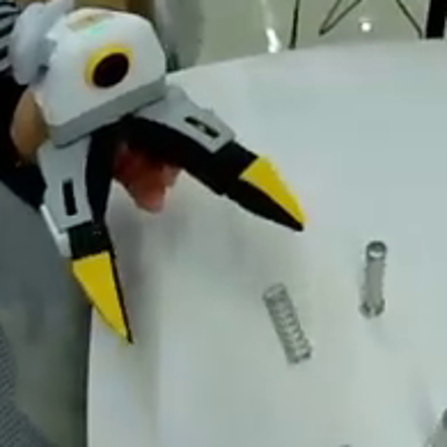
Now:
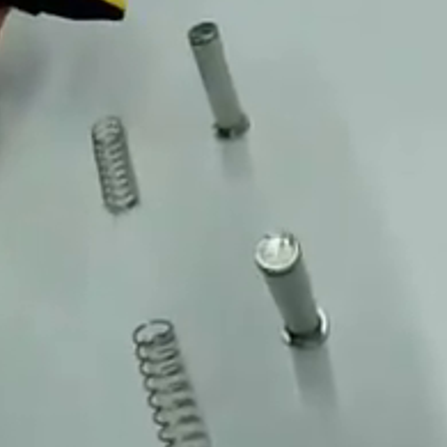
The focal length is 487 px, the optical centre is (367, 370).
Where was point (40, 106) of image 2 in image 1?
[196, 251]
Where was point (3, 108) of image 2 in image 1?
[149, 240]
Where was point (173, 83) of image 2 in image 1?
[318, 259]
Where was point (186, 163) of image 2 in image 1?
[343, 331]
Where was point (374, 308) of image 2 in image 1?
out of view
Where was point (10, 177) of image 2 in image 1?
[182, 312]
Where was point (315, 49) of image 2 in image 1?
[421, 243]
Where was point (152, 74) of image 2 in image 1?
[298, 246]
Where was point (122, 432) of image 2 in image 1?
out of view
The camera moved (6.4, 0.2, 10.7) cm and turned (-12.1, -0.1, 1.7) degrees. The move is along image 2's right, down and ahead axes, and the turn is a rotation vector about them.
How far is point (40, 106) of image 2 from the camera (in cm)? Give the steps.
Match in image 1: (196, 251)
Lens distortion: too large to triangulate
Depth by eye ≈ 20.7 cm
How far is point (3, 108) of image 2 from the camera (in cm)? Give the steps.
Match in image 1: (149, 240)
Lens distortion: too large to triangulate
Depth by eye ≈ 21.0 cm
